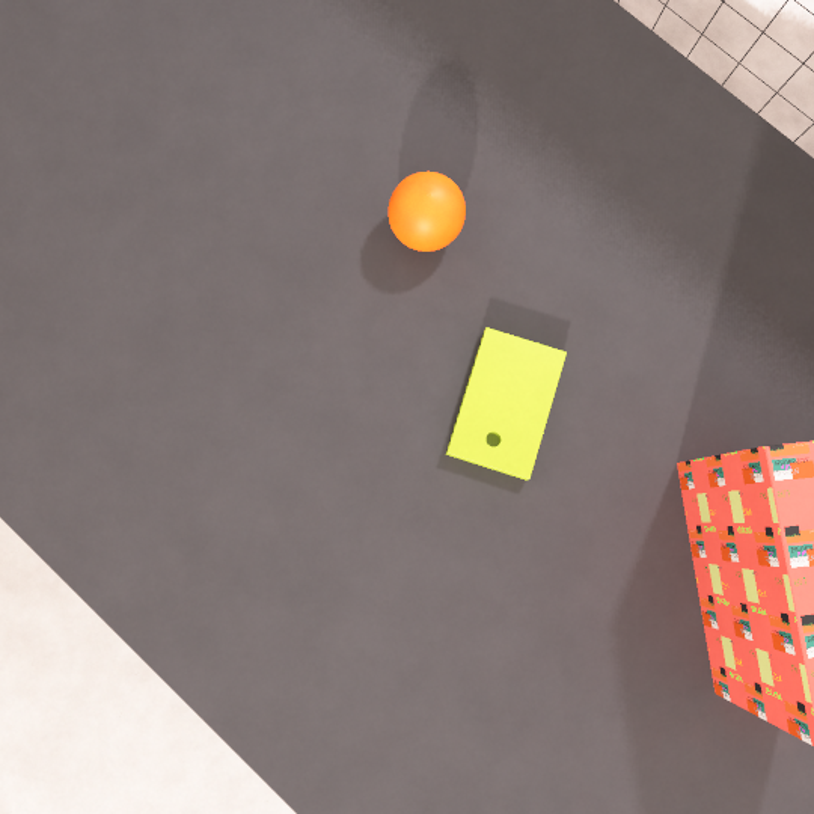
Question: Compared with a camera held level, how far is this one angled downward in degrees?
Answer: 81°

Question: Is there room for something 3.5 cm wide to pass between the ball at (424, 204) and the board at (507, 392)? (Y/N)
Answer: Y

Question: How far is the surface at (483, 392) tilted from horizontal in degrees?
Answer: 0°

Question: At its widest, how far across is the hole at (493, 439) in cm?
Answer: 1.3 cm

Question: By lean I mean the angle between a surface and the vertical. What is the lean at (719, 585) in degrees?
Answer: 0°

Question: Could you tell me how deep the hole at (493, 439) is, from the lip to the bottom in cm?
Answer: 1.2 cm

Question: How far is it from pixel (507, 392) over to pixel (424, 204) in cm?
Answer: 17.2 cm

